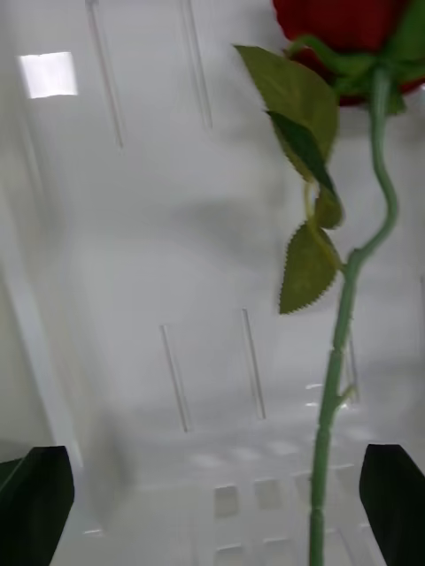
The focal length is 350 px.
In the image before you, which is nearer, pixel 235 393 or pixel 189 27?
pixel 189 27

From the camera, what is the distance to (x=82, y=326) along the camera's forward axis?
21.1 centimetres

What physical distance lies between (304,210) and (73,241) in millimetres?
134

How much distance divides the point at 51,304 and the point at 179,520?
14.9 cm

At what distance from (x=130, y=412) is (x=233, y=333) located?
8.4 centimetres

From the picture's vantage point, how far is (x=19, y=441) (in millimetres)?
232

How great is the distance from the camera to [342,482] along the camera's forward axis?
0.209 metres

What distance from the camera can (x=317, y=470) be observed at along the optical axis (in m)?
0.216

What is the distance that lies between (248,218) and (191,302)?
0.059 metres

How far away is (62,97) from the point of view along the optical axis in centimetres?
18.8

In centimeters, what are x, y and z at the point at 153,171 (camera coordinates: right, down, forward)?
(-3.0, -6.4, 19.5)

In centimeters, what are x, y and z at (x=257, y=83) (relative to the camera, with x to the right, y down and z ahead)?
(2.6, -10.5, 18.0)

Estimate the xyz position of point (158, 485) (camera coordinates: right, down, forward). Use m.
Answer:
(-0.032, 0.132, 0.227)

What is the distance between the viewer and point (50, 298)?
0.202 meters

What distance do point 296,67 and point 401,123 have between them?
0.224 feet

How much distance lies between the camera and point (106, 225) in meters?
0.200

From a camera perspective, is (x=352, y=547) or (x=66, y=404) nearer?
(x=352, y=547)

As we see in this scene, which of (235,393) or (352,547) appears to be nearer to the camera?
(352,547)

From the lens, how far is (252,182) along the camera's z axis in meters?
0.196

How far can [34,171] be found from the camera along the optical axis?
0.638 feet

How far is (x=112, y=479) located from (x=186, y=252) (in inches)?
6.08
